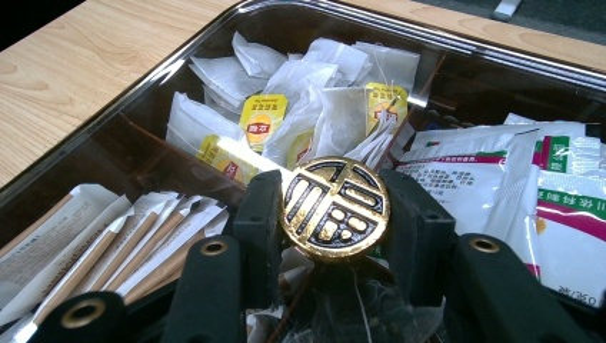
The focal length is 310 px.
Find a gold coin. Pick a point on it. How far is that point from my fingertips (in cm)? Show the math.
Where the fingertips would meet: at (327, 189), depth ≈ 11.2 cm
Gold coin: at (335, 202), depth ≈ 8.6 cm
Forward = object depth - fingertip depth = 8.6 - 11.2 = -2.6 cm
Right of the fingertips ≈ 0.0 cm
Down from the fingertips ≈ 0.2 cm
Straight-line distance = √(forward² + right² + down²) = √((-2.6)² + 0.0² + 0.2²) = 2.6 cm
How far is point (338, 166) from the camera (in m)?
0.092
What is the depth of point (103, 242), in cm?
13.5
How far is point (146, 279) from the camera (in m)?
0.121
